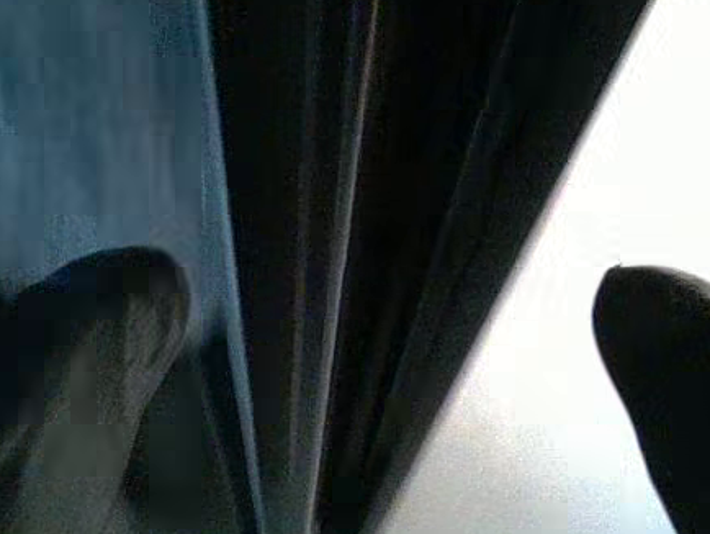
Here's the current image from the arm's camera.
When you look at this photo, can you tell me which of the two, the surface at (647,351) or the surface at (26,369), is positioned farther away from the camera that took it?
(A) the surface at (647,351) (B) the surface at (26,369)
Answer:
A
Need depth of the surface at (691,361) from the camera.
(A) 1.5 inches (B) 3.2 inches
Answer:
B
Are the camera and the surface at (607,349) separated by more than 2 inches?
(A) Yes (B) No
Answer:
A
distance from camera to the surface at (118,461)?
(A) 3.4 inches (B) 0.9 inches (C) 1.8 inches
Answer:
A
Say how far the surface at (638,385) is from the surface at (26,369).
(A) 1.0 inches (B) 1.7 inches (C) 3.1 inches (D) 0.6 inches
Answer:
C
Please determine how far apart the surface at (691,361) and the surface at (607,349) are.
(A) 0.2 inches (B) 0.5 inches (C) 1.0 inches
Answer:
C
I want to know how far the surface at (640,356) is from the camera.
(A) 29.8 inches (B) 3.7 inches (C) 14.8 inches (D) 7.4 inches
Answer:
B
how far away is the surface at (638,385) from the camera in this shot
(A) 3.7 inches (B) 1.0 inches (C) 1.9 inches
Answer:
A
